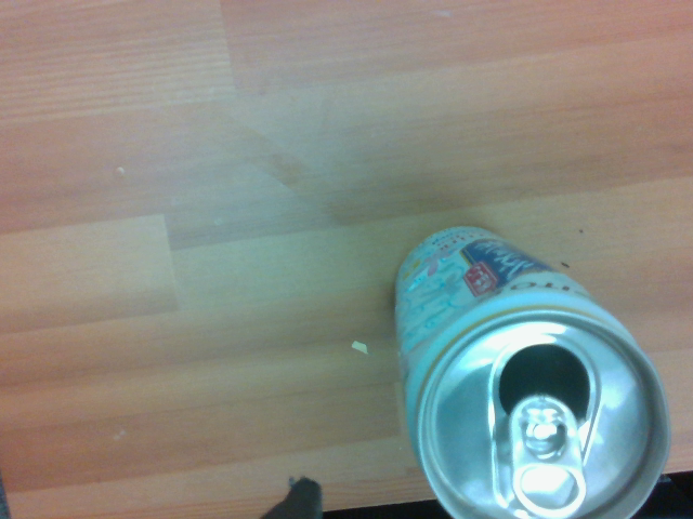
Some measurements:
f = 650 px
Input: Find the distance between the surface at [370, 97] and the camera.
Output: 27.2 centimeters
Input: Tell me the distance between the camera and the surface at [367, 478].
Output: 29.6 centimeters
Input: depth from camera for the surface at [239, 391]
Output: 29.1 centimeters
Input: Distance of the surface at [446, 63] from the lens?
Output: 26.9 centimeters
